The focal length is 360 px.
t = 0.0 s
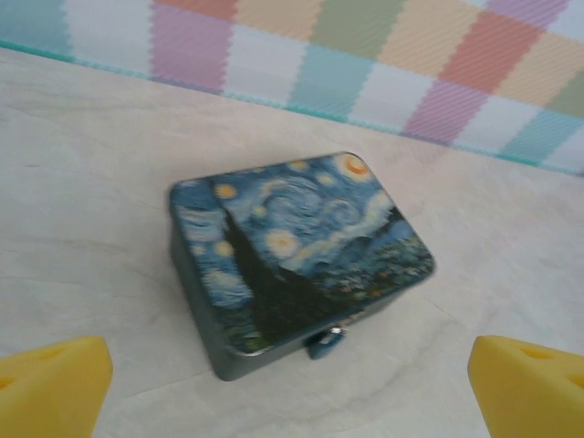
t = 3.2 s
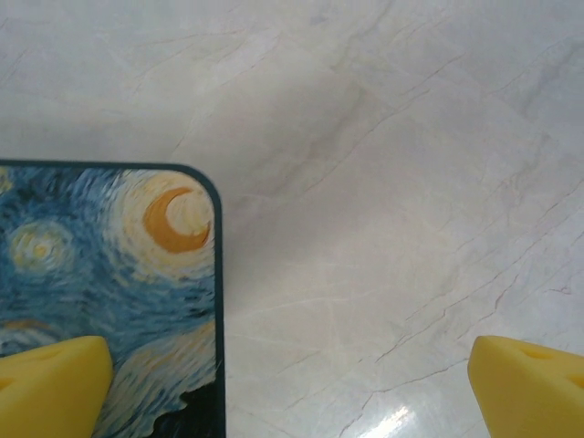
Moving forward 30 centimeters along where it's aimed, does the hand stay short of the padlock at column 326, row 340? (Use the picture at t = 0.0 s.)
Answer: no
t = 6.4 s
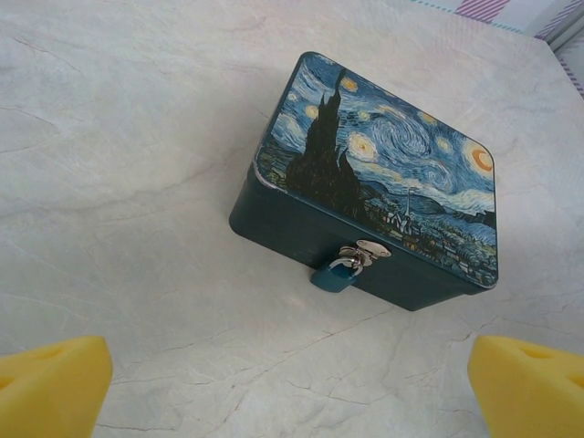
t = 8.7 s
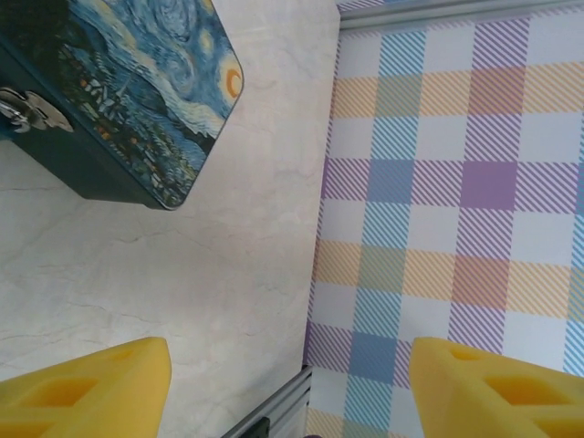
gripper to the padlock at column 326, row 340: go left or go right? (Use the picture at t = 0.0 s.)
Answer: Right, as far as I can tell.
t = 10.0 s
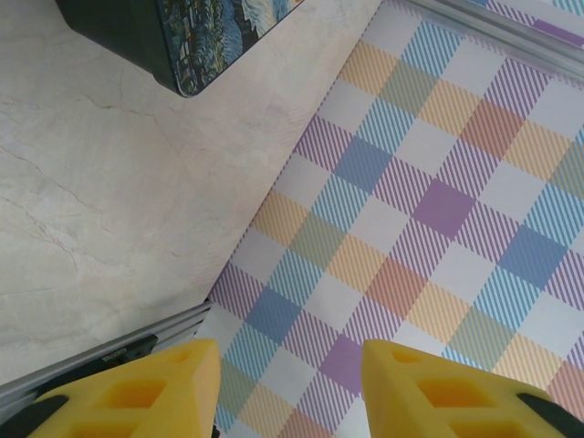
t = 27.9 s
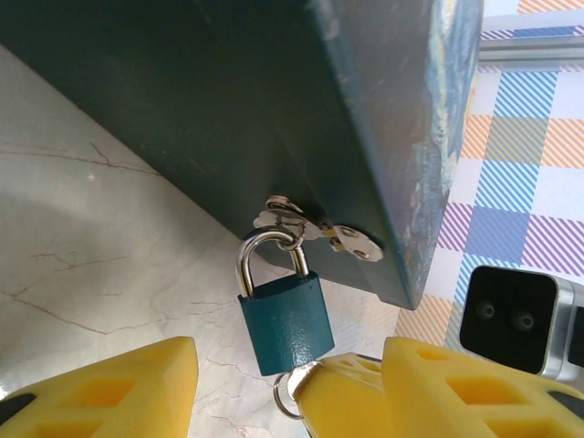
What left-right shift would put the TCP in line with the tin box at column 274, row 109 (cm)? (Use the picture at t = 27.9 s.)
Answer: That's 0.3 centimeters left.
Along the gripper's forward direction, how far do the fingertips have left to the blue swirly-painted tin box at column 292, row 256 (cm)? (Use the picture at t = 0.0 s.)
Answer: Close to 13.7 centimeters.
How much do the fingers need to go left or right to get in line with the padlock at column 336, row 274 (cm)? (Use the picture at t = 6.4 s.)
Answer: Should be 3.3 centimeters right.
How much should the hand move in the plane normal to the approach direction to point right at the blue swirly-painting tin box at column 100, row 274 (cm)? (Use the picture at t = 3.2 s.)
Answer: Approximately 5.2 centimeters left and 1.5 centimeters up.
